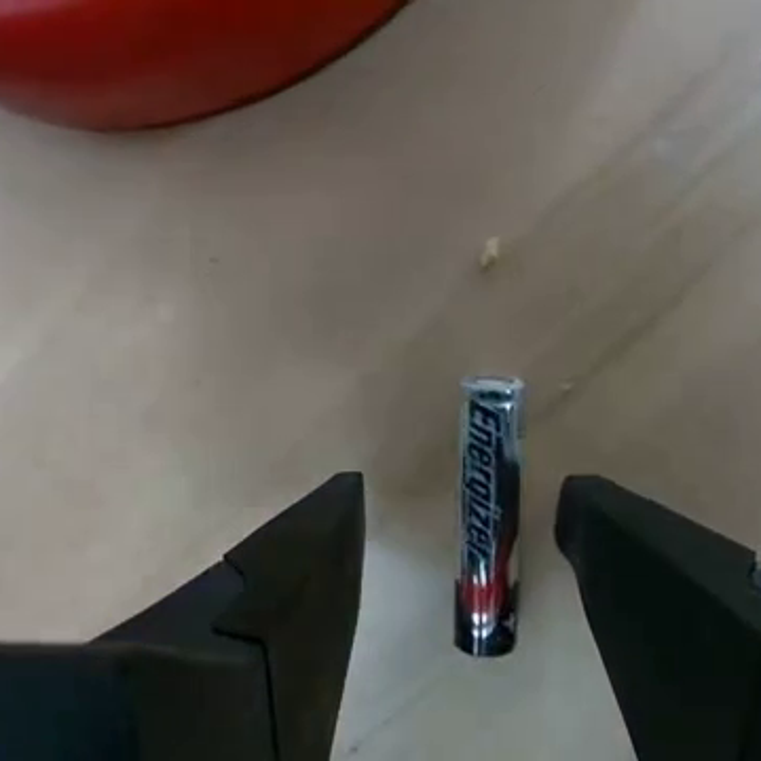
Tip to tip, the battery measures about 45 mm.
